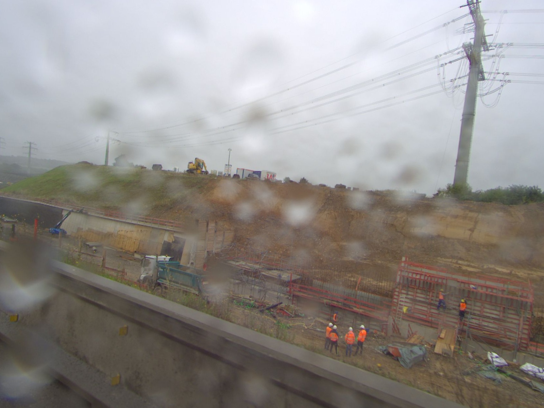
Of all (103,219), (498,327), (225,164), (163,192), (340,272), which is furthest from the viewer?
(225,164)

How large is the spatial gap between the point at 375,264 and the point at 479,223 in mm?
18182

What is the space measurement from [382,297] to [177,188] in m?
47.8

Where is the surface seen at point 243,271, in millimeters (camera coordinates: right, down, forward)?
(-3883, 8728, 44786)

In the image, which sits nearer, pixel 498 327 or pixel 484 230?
pixel 498 327

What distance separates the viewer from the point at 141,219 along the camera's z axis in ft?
183

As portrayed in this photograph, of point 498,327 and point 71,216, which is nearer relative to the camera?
point 498,327

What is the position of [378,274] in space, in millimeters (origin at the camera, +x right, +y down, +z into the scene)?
(14129, 8997, 44675)

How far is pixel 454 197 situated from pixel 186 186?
164 feet

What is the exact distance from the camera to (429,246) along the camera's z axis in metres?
50.3

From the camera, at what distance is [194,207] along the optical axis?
193 ft

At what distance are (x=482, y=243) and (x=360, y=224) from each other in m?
17.7

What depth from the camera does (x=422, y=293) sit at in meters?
30.8

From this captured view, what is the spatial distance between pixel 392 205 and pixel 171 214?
38.9 m

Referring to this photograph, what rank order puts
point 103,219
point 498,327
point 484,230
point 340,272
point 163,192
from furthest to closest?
point 163,192
point 103,219
point 484,230
point 340,272
point 498,327

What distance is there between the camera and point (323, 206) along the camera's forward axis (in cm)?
6130

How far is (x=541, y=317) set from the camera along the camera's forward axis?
1254 inches

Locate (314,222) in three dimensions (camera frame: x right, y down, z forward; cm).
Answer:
(726, 305, 5781)

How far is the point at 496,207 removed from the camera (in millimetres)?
53044

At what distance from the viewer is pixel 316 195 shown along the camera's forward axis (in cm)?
6478

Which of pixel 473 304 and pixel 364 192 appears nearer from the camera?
pixel 473 304

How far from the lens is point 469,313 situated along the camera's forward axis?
93.9 feet

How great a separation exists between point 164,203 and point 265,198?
1950 centimetres
